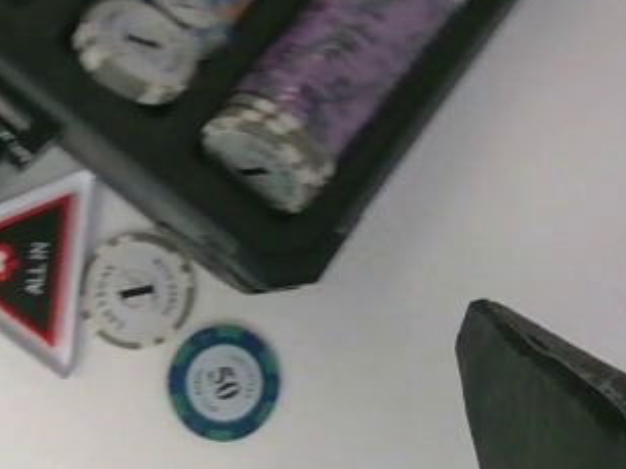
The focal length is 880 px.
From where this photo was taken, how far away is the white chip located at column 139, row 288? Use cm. 30.7 centimeters
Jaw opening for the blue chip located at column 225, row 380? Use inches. 1.6 inches
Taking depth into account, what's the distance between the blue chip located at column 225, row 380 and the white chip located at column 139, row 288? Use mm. 44 millimeters
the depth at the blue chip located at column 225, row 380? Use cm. 30.8 centimeters
